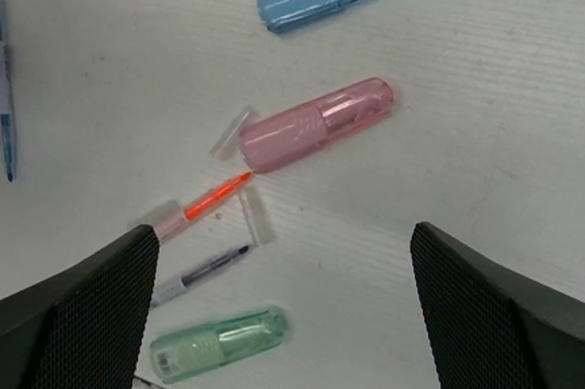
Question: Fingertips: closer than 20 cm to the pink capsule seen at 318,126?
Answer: yep

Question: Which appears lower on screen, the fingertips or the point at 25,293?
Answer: the point at 25,293

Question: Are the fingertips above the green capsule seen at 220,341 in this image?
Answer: yep

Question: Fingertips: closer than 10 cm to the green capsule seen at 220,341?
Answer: nope

